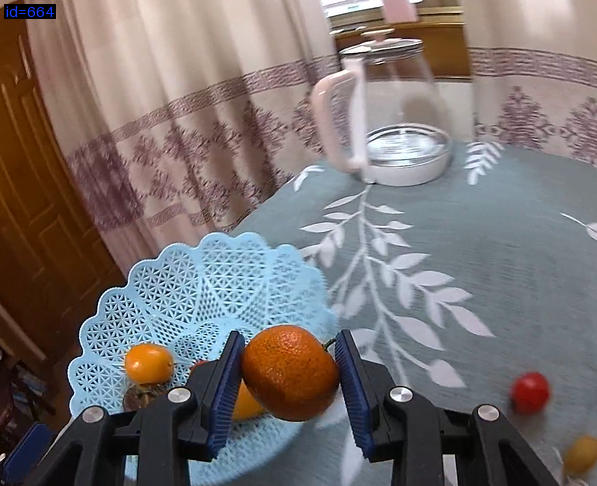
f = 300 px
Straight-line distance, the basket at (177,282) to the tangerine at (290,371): 0.21 m.
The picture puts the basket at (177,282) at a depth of 0.27 m.
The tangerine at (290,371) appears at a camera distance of 0.10 m.
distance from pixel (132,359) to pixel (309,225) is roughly 0.24 m
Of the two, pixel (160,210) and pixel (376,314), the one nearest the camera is pixel (376,314).
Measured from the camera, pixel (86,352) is 0.19 m away.
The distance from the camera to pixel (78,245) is 1.39 m.
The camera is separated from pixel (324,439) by 0.16 m.
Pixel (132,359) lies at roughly 0.20 m from the camera.
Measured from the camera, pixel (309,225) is 0.35 m away.
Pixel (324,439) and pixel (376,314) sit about 0.11 m from each other.
